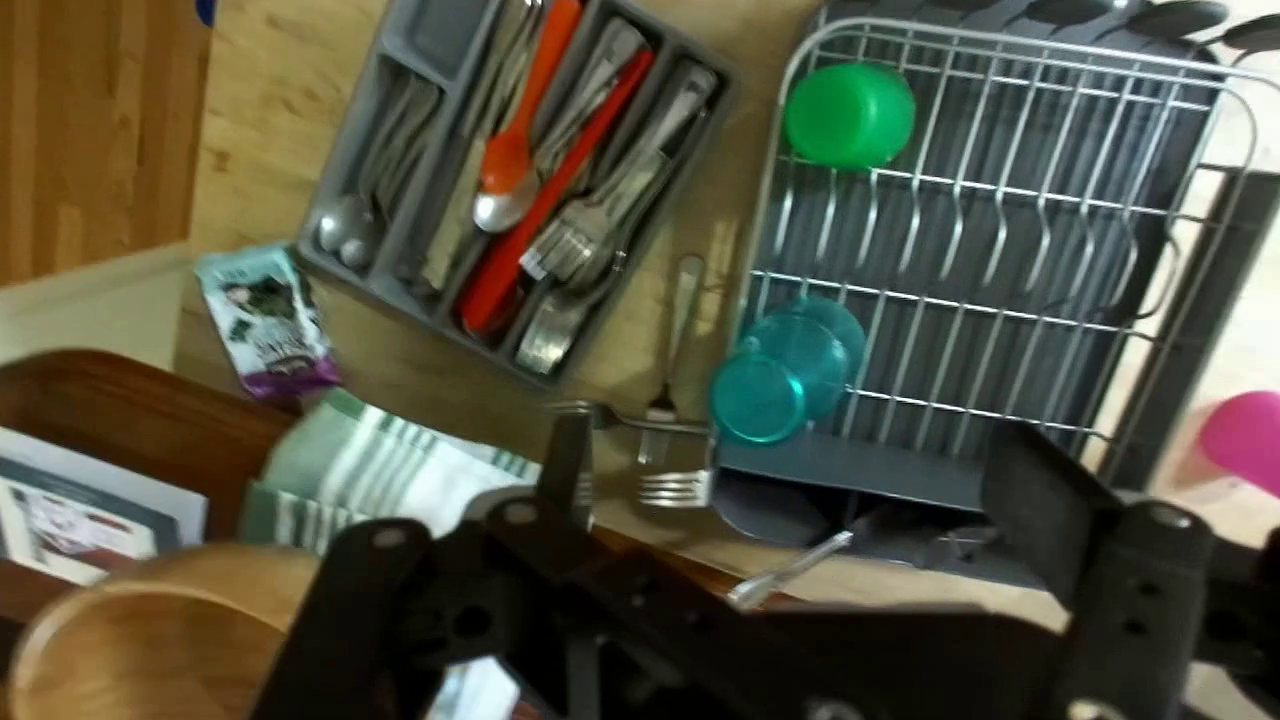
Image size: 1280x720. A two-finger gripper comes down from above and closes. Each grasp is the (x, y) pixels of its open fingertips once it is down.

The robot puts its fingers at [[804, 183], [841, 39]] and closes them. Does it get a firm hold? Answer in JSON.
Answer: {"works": true}

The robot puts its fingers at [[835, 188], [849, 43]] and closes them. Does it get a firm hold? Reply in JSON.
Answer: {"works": true}

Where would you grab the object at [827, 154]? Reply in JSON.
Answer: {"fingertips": [[851, 184], [863, 48]]}

